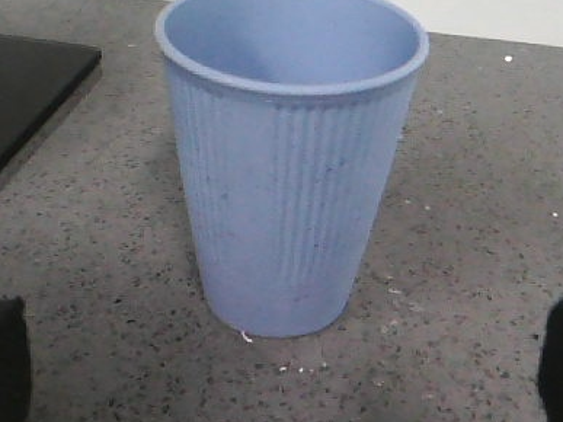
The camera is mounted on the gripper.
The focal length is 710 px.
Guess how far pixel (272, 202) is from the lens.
Approximately 200mm.
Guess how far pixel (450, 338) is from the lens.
Approximately 263mm.
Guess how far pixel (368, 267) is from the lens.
Approximately 291mm.
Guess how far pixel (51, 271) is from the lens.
Approximately 279mm.
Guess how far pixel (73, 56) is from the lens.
Approximately 408mm.
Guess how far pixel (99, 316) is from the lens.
Approximately 262mm.
